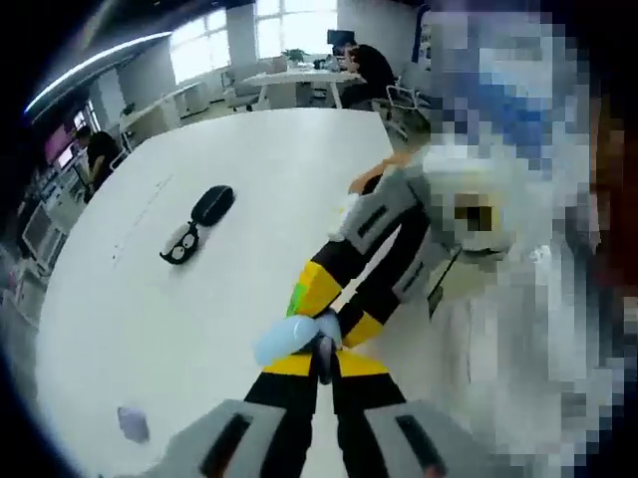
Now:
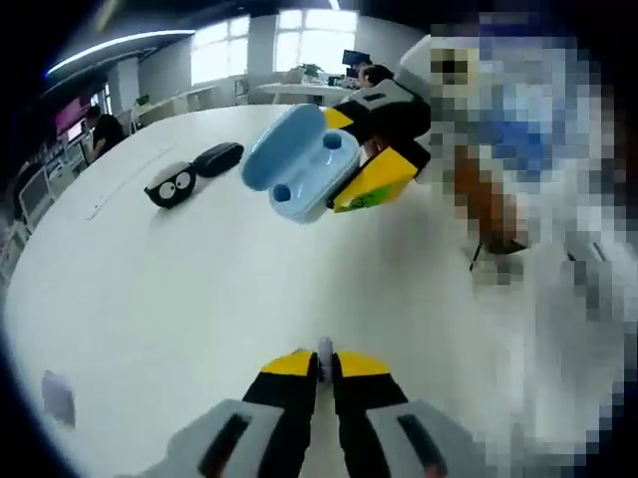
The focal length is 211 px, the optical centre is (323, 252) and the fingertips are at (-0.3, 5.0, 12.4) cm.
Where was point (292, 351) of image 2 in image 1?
[294, 352]
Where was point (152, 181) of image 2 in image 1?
[164, 247]
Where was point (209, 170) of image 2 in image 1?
[208, 220]
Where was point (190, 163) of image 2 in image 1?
[191, 222]
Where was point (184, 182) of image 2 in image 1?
[190, 242]
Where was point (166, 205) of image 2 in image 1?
[179, 262]
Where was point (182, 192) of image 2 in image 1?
[190, 249]
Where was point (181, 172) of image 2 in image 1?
[186, 235]
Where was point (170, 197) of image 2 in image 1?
[181, 257]
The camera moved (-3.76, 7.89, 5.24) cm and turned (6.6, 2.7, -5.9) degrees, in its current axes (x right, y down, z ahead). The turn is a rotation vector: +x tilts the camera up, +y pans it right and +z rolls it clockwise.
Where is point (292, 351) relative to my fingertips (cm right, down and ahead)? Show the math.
In image 1: (294, 352)
Lens distortion: too large to triangulate
Depth ≈ 12.8 cm
Right of the camera ≈ -2.1 cm
Down from the camera ≈ 6.6 cm
Offset = (right, down, depth) − fingertips = (-2.1, 6.6, 12.8) − (-0.3, 5.0, 12.4) = (-1.8, 1.6, 0.4) cm
Between the fingers? maybe
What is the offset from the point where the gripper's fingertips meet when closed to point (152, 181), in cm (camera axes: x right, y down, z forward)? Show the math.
In image 1: (164, 247)
Lens distortion: too large to triangulate
Depth ≈ 17.5 cm
Right of the camera ≈ -20.2 cm
Down from the camera ≈ -8.3 cm
Offset = (right, down, depth) − fingertips = (-20.2, -8.3, 17.5) − (-0.3, 5.0, 12.4) = (-19.9, -13.3, 5.1) cm
Between the fingers? no
